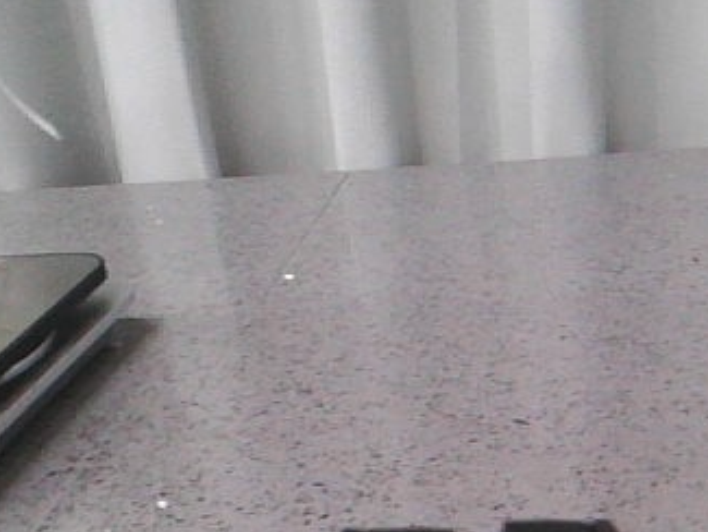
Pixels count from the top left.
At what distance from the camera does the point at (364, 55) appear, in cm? Roughly 71 centimetres.
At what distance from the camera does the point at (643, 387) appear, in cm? Roughly 37 centimetres.
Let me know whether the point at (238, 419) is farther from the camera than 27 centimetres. yes
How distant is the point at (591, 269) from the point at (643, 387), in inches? About 5 inches.
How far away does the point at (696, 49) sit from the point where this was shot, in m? Its depth is about 0.68 metres.
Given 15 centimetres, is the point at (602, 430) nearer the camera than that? no
